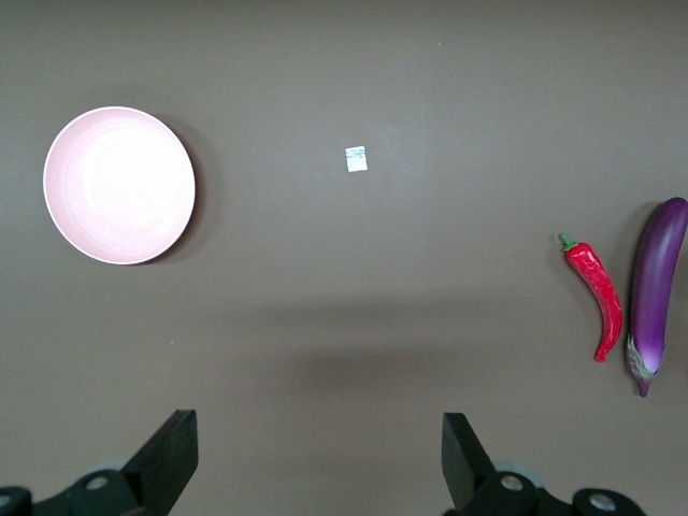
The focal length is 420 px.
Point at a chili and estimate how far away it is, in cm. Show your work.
Position in the image: (611, 306)
Edges: (581, 242), (612, 347)
Apparent span = sqrt((612 - 581)^2 + (347 - 242)^2) = 109 px
True span ≈ 14.4 cm
Depth = focal length * true span / apparent span = 420 * 14.4 / 109 = 55.5 cm
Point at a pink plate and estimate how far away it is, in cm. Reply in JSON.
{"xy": [119, 184], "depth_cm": 54.2}
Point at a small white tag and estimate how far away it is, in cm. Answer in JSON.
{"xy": [357, 158], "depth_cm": 53.0}
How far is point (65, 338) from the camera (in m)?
0.578
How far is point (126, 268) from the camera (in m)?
0.562
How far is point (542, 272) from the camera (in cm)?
53.5
